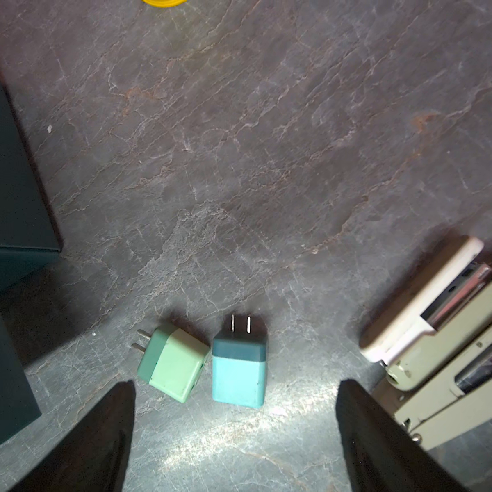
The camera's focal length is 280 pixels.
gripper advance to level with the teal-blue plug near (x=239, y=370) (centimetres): 8
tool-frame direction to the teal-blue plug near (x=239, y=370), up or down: down
